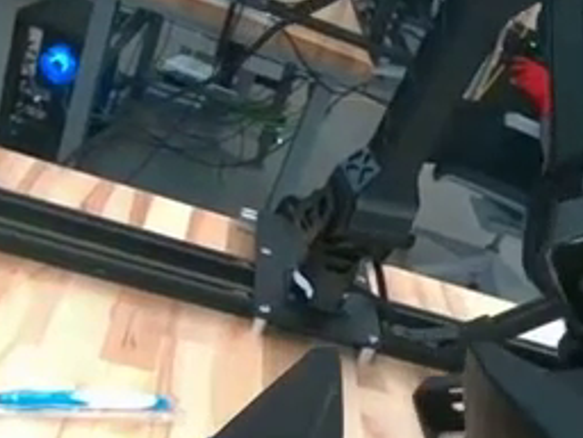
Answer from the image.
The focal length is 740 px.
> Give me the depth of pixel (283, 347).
66.7cm
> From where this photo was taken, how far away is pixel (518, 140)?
226.4cm
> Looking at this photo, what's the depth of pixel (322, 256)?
68.4cm
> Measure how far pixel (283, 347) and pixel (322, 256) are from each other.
9.1cm
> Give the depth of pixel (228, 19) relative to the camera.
178.4cm
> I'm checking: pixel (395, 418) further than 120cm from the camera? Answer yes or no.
no
